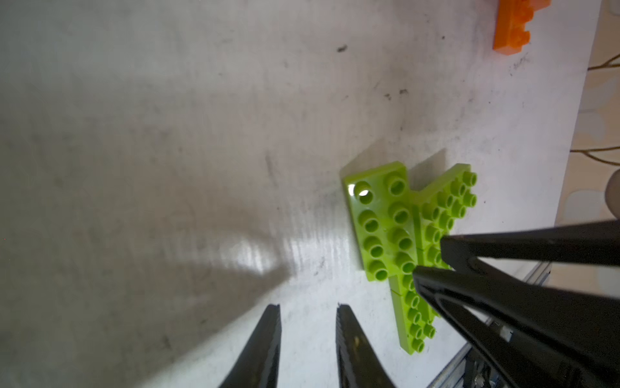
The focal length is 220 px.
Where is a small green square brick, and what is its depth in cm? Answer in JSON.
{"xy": [377, 190], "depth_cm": 11.7}
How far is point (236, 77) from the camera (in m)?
0.081
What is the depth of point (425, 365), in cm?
21.6
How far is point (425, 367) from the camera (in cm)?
21.6
